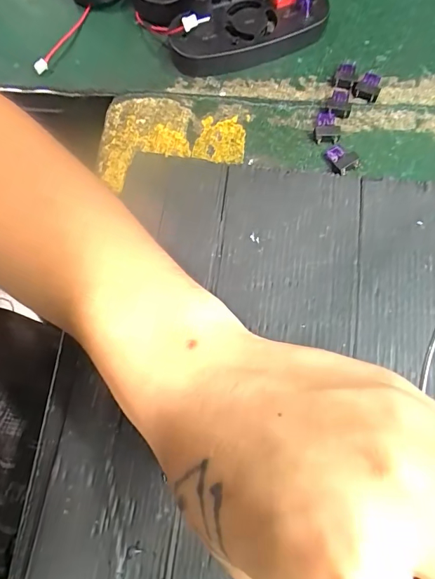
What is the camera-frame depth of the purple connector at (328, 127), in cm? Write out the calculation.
Opposite edges: (327, 111), (327, 142)
True size parallel to the image plane ≈ 2.1 cm
Size in pixels = 142 - 111 = 31 px
Focal length ≈ 390 px
Depth = focal length × true size / size in pixels = 390 × 2.1 / 31 = 26.4 cm
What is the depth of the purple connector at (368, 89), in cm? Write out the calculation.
Opposite edges: (367, 72), (367, 103)
True size parallel to the image plane ≈ 2.1 cm
Size in pixels = 103 - 72 = 31 px
Depth = focal length × true size / size in pixels = 390 × 2.1 / 31 = 26.4 cm
